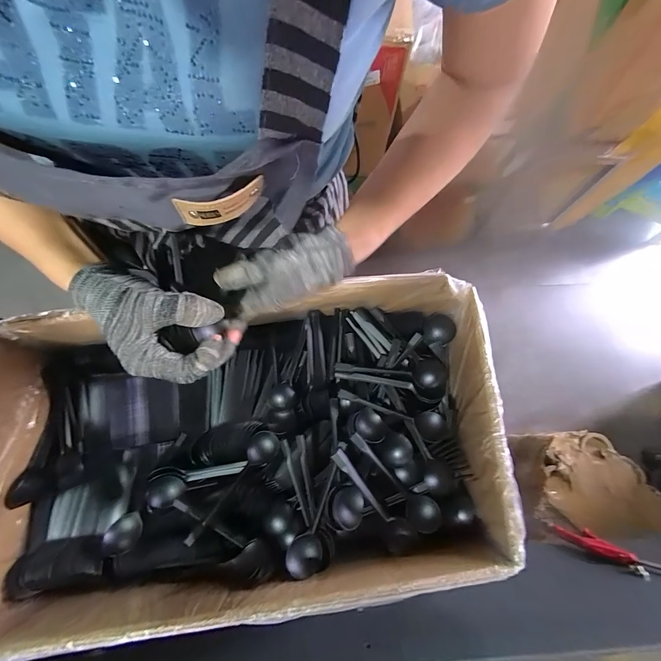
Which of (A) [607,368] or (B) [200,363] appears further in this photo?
(A) [607,368]

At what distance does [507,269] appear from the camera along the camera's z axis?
1.684 metres

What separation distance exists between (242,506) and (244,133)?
1.208 ft

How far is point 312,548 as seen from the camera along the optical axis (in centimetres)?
33.0

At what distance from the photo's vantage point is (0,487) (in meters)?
0.336

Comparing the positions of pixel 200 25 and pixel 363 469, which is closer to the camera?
pixel 200 25

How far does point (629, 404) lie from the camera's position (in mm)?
1338

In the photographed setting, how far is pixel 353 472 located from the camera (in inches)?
13.39

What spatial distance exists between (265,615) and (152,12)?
0.426m

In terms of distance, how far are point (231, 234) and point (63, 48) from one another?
0.460ft

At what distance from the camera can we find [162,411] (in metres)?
0.418

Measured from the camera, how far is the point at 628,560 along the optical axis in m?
0.560

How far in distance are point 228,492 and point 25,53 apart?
1.270ft

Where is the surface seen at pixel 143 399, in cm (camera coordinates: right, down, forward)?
(-25.8, 9.5, 42.2)

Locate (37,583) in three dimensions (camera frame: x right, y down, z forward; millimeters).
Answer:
(-319, 276, 333)

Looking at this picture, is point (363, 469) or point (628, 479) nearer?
point (363, 469)

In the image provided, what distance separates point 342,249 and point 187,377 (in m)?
0.172

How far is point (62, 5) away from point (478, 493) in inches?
19.77

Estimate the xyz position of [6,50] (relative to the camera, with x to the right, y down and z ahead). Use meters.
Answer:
(-0.146, -0.127, 0.138)

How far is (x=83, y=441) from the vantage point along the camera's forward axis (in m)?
0.399

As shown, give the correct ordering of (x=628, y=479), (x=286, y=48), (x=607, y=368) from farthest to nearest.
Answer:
(x=607, y=368), (x=628, y=479), (x=286, y=48)

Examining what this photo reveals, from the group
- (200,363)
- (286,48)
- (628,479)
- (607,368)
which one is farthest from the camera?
(607,368)

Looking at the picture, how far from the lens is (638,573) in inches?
21.18
